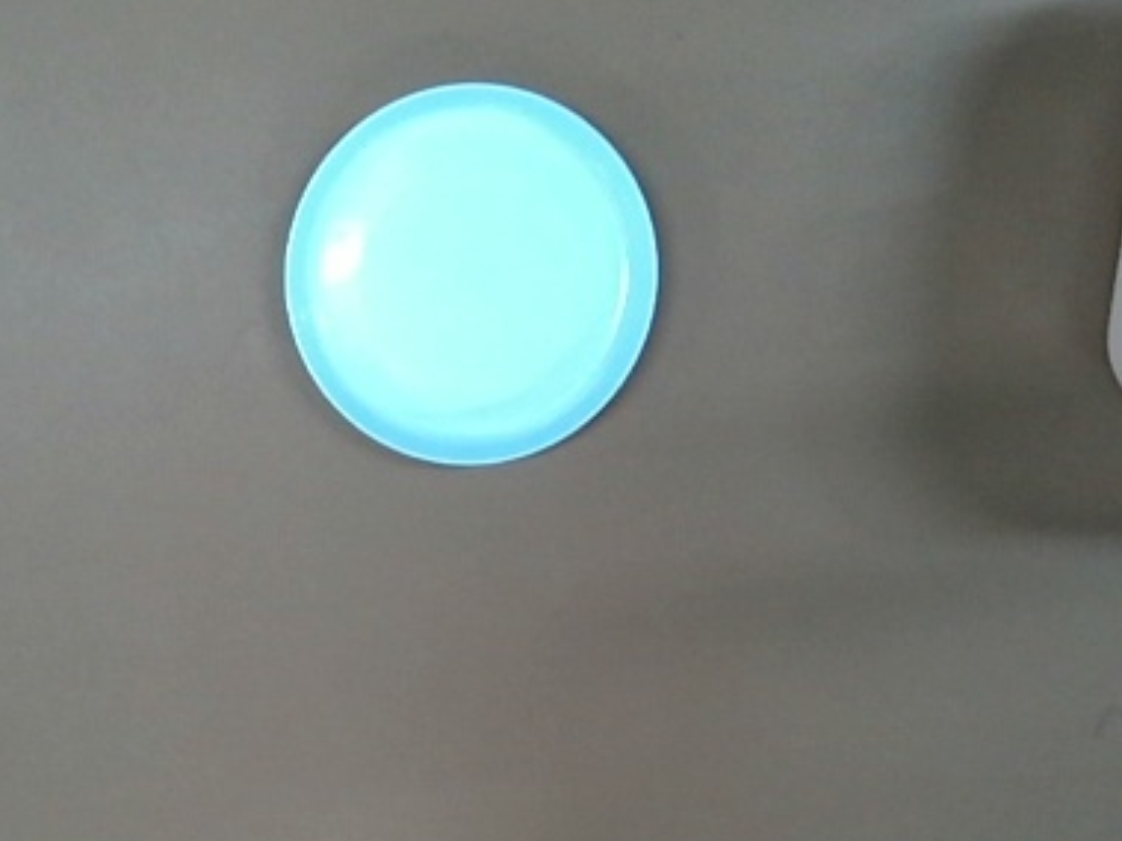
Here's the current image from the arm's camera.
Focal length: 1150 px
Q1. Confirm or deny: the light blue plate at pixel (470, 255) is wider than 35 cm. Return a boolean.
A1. false

